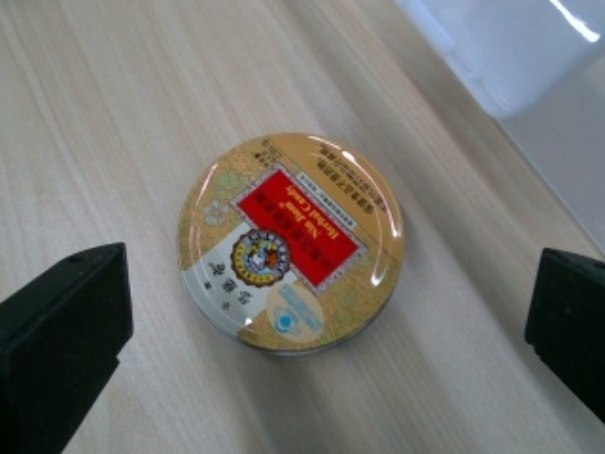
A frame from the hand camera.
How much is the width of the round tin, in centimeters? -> 6.8 cm
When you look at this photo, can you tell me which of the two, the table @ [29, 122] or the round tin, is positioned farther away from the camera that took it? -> the table
